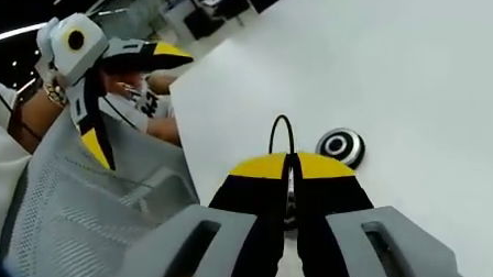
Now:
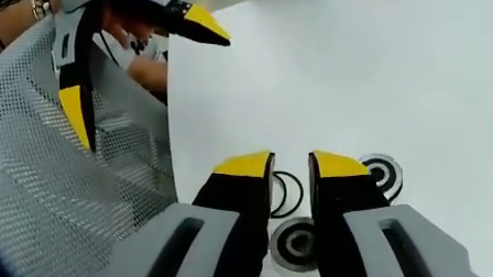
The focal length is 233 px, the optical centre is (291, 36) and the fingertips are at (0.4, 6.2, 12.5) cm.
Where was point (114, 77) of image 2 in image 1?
[133, 138]
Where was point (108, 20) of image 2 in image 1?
[108, 82]
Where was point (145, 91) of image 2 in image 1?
[162, 139]
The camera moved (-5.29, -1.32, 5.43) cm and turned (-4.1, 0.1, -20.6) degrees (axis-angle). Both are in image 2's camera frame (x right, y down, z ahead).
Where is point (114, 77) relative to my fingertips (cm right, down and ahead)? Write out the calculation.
Same point in image 1: (133, 138)
Lens distortion: too large to triangulate
Depth ≈ 21.0 cm
Right of the camera ≈ -20.3 cm
Down from the camera ≈ 4.8 cm
From the fingertips = (right, down, depth) - fingertips = (-20.3, 4.8, 21.0) - (0.4, 6.2, 12.5) = (-20.7, -1.4, 8.5) cm
Between the fingers? no
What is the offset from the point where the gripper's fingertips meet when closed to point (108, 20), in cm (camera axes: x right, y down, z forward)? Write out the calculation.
Same point in image 1: (108, 82)
Lens distortion: too large to triangulate
Depth ≈ 19.8 cm
Right of the camera ≈ -20.1 cm
Down from the camera ≈ -1.7 cm
From the fingertips = (right, down, depth) - fingertips = (-20.1, -1.7, 19.8) - (0.4, 6.2, 12.5) = (-20.5, -7.9, 7.3) cm
Between the fingers? no
